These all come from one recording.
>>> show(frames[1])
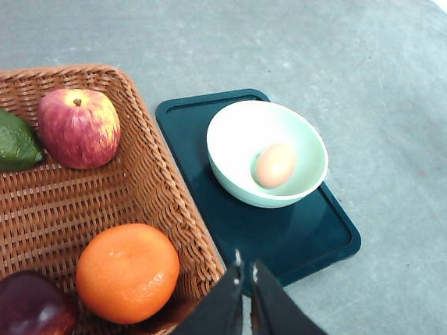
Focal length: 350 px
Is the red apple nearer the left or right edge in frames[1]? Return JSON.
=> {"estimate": "left"}
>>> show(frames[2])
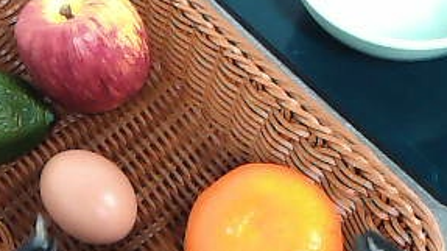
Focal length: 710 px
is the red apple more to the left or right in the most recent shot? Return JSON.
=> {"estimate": "left"}
